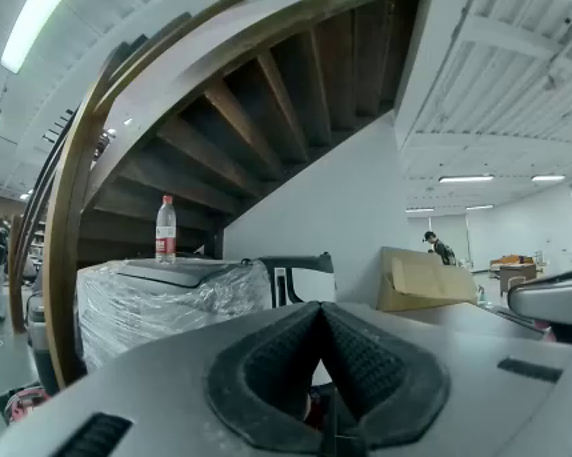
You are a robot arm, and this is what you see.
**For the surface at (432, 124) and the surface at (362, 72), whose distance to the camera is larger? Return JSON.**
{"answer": "surface at (432, 124)"}

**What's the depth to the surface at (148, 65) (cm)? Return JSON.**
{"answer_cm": 76.0}

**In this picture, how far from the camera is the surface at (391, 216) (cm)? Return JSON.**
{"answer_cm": 164.9}

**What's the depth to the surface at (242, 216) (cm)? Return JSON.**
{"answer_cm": 191.5}

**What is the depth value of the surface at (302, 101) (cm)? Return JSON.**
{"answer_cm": 116.0}

